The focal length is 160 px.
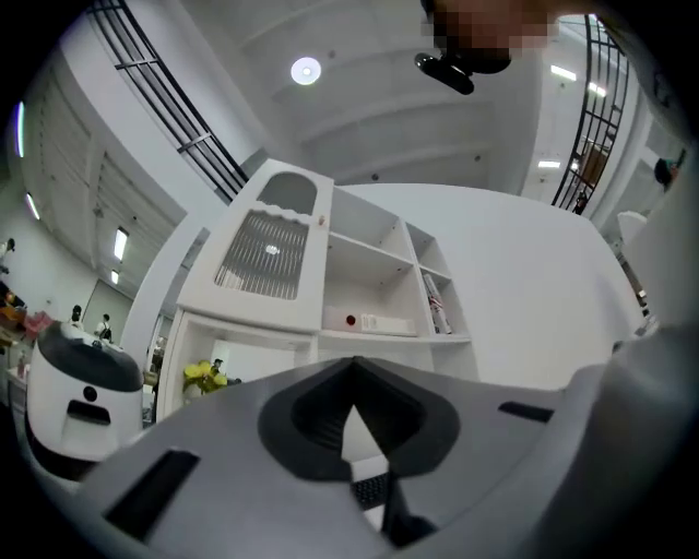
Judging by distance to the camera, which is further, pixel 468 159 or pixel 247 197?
pixel 468 159

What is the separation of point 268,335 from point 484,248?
1394mm

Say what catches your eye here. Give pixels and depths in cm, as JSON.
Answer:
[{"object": "door", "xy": [268, 257], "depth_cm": 37.5}]

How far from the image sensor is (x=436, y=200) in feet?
4.837

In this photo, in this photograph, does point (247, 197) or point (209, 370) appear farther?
point (247, 197)

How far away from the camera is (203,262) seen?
0.288 m

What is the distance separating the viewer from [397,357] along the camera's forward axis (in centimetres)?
89.5

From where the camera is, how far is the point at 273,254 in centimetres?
38.5

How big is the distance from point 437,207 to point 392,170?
364.5 centimetres

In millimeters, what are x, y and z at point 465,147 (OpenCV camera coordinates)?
(3179, -3622, 3264)

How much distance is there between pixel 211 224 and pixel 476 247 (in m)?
2.421

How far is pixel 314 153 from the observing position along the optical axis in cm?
371.8

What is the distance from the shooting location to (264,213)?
1.412ft

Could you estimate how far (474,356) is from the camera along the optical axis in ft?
1.929

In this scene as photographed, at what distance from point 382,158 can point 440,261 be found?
4.356 meters

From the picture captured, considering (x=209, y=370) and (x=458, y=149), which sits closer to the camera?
(x=209, y=370)

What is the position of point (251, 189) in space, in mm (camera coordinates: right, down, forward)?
(-318, -290, 449)

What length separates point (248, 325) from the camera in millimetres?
298
